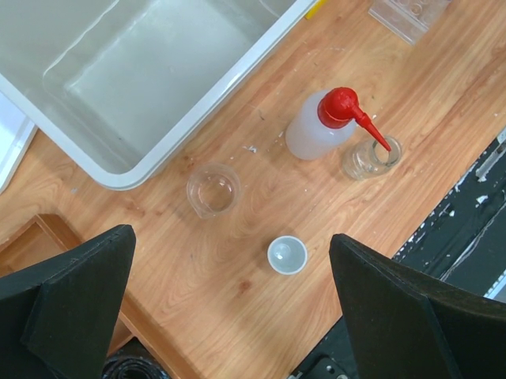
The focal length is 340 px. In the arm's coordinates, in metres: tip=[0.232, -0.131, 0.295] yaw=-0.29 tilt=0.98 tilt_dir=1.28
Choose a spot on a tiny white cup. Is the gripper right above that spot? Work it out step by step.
Tiny white cup: at (288, 252)
Going straight down, the gripper lands at: (233, 232)
Offset right in the picture ~ 0.066 m
Offset up in the picture ~ -0.023 m
Picture right, in the arm's axes = (cos(yaw), sin(yaw)) = (cos(-0.29), sin(-0.29)) = (0.958, -0.286)
Picture up, in the arm's axes = (-sin(yaw), cos(yaw)) = (0.286, 0.958)
Move = offset right * picture right + offset up * picture up = 0.066 * (0.958, -0.286) + (-0.023) * (0.286, 0.958) = (0.057, -0.041) m
Goal = tip + move = (0.232, -0.131) + (0.057, -0.041) = (0.289, -0.172) m
Length of the move = sqrt(0.057**2 + (-0.041)**2) = 0.070 m
Lined up (within 0.02 m)? 0.070 >= 0.02, so no
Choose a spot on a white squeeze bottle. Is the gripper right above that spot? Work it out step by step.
White squeeze bottle: at (322, 126)
Going straight down, the gripper lands at: (233, 232)
Offset right in the picture ~ 0.085 m
Offset up in the picture ~ 0.103 m
Picture right, in the arm's axes = (cos(yaw), sin(yaw)) = (cos(-0.29), sin(-0.29)) = (0.958, -0.286)
Picture up, in the arm's axes = (-sin(yaw), cos(yaw)) = (0.286, 0.958)
Move = offset right * picture right + offset up * picture up = 0.085 * (0.958, -0.286) + 0.103 * (0.286, 0.958) = (0.111, 0.074) m
Goal = tip + move = (0.232, -0.131) + (0.111, 0.074) = (0.343, -0.057) m
Length of the move = sqrt(0.111**2 + 0.074**2) = 0.133 m
Lined up (within 0.02 m)? 0.133 >= 0.02, so no
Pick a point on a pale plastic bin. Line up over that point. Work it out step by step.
Pale plastic bin: at (120, 70)
Going straight down, the gripper lands at: (233, 232)
Offset right in the picture ~ -0.149 m
Offset up in the picture ~ 0.204 m
Picture right, in the arm's axes = (cos(yaw), sin(yaw)) = (cos(-0.29), sin(-0.29)) = (0.958, -0.286)
Picture up, in the arm's axes = (-sin(yaw), cos(yaw)) = (0.286, 0.958)
Move = offset right * picture right + offset up * picture up = -0.149 * (0.958, -0.286) + 0.204 * (0.286, 0.958) = (-0.084, 0.238) m
Goal = tip + move = (0.232, -0.131) + (-0.084, 0.238) = (0.148, 0.107) m
Length of the move = sqrt((-0.084)**2 + 0.238**2) = 0.252 m
Lined up before the move (within 0.02 m)? 0.252 >= 0.02, so no
